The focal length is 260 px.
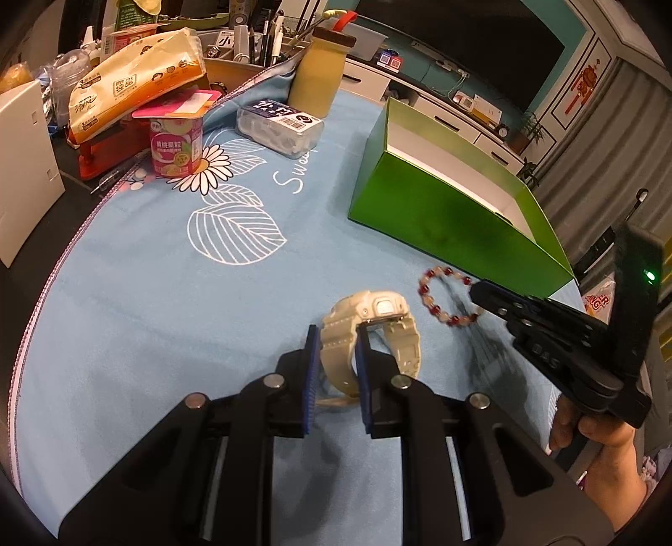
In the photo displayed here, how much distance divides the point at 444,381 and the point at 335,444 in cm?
9.3

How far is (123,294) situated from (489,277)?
32.0 centimetres

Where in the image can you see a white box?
(24, 168)

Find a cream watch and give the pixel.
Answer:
(372, 332)

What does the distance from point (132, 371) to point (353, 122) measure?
0.418 metres

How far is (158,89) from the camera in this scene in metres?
0.122

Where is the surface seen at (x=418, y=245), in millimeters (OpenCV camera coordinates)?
(77, -20, 231)

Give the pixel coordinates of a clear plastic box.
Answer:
(280, 126)

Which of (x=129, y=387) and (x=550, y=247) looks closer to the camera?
(x=129, y=387)

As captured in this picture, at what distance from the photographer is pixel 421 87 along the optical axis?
4.687 ft

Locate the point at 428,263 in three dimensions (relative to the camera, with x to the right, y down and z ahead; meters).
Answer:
(0.085, -0.003, 0.229)

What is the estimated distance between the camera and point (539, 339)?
4.30 inches

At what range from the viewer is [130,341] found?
0.107 metres

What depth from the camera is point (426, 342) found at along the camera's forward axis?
0.584 feet

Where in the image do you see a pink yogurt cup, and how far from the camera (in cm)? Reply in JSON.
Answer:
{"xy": [177, 147], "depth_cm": 16.2}

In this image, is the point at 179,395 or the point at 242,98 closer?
the point at 179,395

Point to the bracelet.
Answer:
(441,294)

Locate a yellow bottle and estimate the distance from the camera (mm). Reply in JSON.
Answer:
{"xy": [318, 72], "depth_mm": 279}

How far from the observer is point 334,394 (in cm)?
13.5

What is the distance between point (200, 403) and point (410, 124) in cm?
38.3

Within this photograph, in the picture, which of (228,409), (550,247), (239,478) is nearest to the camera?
(239,478)

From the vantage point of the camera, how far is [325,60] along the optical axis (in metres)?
0.266

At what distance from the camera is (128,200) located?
0.153 meters
